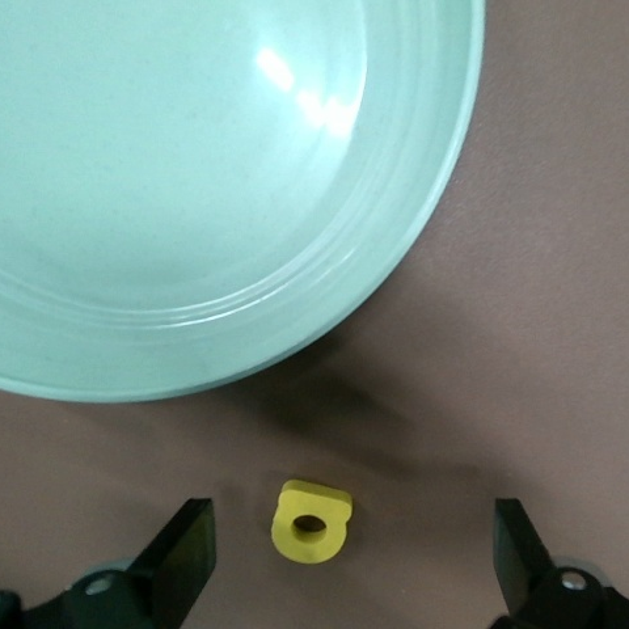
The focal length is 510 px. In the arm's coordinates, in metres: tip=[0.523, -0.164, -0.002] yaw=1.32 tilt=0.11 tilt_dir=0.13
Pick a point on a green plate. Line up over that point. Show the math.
Green plate: pixel (197, 177)
Where the gripper would land: (354, 511)
Error right in the picture ≈ -0.043 m
Error up in the picture ≈ 0.106 m
Picture right, in the arm's axes = (cos(yaw), sin(yaw)) = (cos(1.32), sin(1.32)) = (0.248, 0.969)
Picture up, in the arm's axes = (-sin(yaw), cos(yaw)) = (-0.969, 0.248)
Move = error right × picture right + error up × picture up = -0.043 × (0.248, 0.969) + 0.106 × (-0.969, 0.248) = (-0.113, -0.015) m
Goal = tip + move = (0.523, -0.164) + (-0.113, -0.015) = (0.410, -0.179) m
Distance to move = √((-0.113)² + (-0.015)²) = 0.114 m
Lined up before the move (within 0.02 m)? 0.114 ≥ 0.02, so no
